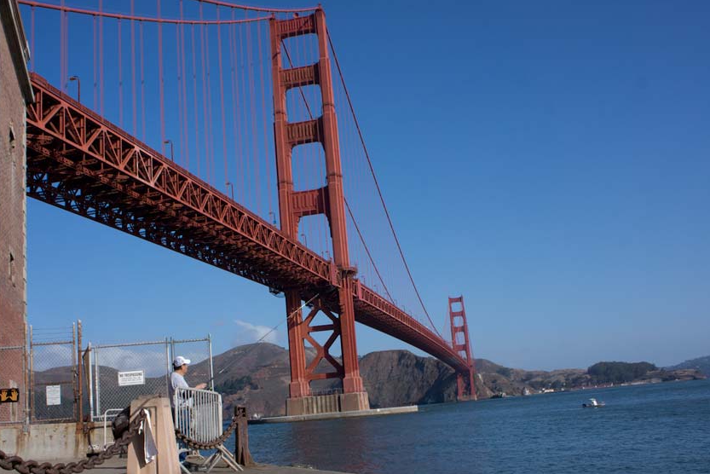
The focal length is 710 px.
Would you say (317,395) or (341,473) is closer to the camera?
(341,473)

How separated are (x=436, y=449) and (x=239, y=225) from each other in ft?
56.1

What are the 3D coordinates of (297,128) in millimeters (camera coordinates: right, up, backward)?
(-4241, 8036, -52848)

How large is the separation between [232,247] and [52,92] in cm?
1690

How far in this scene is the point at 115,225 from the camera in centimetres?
3215

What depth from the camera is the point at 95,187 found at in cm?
2770

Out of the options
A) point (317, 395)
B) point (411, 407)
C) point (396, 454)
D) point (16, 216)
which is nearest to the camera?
point (16, 216)

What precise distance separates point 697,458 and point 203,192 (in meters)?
22.7

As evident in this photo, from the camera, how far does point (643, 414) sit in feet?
127

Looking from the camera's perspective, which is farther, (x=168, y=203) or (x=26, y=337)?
(x=168, y=203)

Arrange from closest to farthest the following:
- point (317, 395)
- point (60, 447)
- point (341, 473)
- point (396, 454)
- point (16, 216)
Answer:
point (341, 473), point (60, 447), point (16, 216), point (396, 454), point (317, 395)

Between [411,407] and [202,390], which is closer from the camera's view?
[202,390]

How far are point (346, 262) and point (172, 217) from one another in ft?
62.9

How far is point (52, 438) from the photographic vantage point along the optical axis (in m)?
11.0

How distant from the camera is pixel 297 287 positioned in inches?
1897

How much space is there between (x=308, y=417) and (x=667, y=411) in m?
22.1

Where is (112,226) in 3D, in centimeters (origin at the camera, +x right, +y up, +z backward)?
(-1099, 48, -3205)

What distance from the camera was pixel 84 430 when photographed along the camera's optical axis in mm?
11155

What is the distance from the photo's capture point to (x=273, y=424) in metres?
53.9

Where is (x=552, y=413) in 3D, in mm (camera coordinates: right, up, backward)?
(14328, -12834, -51750)

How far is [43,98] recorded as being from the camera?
21.9 metres

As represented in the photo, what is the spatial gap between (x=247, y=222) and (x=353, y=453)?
18.0m

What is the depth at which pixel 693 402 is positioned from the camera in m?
48.3
